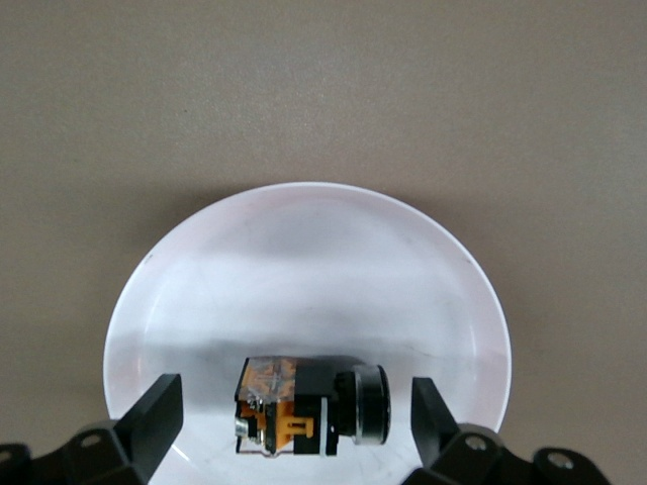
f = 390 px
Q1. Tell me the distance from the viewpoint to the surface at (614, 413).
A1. 20.8 cm

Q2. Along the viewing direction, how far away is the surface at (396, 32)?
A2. 16.8 cm

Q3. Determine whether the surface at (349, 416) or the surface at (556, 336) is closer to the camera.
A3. The surface at (349, 416)

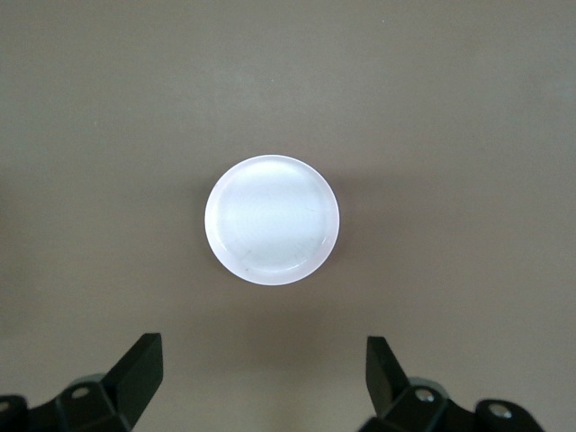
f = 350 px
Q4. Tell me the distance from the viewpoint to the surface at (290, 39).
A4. 44.5 cm

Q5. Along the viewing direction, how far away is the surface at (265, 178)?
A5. 48.2 cm

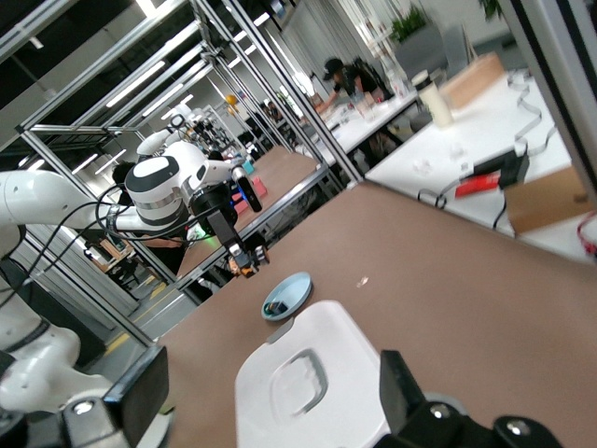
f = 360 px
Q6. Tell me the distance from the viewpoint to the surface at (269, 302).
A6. 109.0 cm

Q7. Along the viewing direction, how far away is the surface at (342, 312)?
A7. 60.9 cm

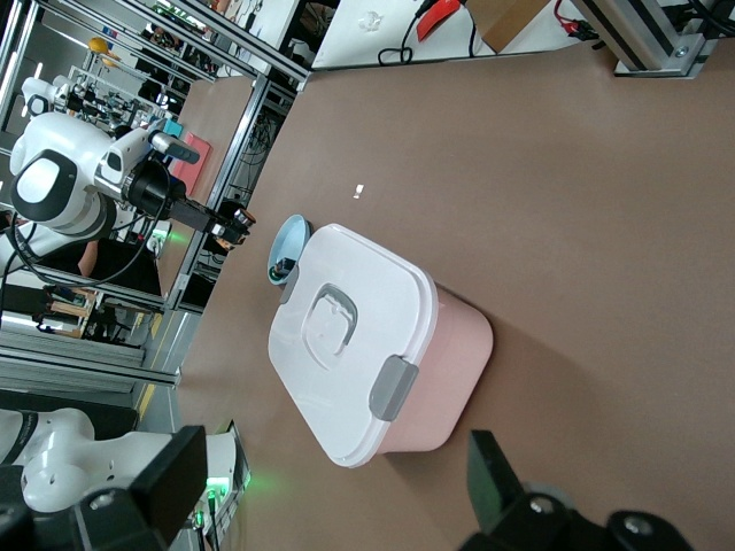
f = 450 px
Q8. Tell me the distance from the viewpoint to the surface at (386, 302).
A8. 49.6 cm

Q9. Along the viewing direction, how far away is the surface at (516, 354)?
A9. 52.2 cm

